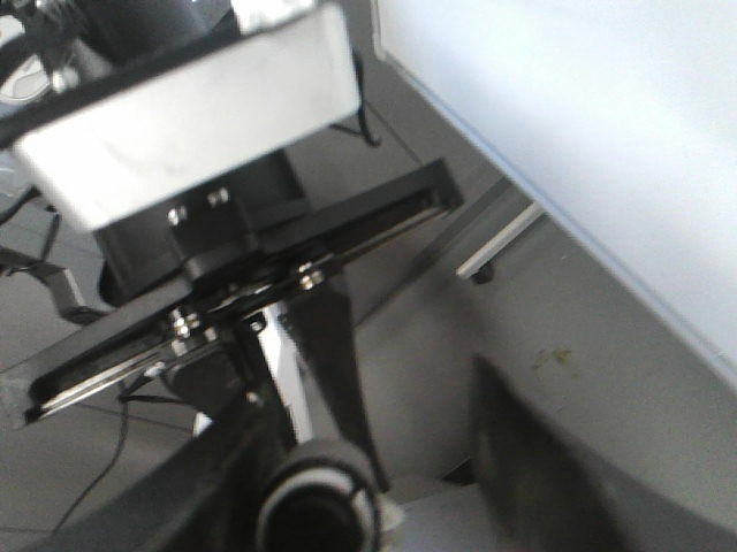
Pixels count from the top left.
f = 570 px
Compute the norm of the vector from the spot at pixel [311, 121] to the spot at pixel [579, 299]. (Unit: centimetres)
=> Roughly 114.1 centimetres.
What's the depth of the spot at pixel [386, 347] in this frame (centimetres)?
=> The spot at pixel [386, 347] sits about 136.8 centimetres away.
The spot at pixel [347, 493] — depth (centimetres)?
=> It's 9.2 centimetres away.
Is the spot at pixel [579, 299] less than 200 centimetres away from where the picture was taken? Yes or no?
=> Yes
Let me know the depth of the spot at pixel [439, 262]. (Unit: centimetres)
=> Maybe 138.5 centimetres.
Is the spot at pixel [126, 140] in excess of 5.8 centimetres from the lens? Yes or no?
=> Yes
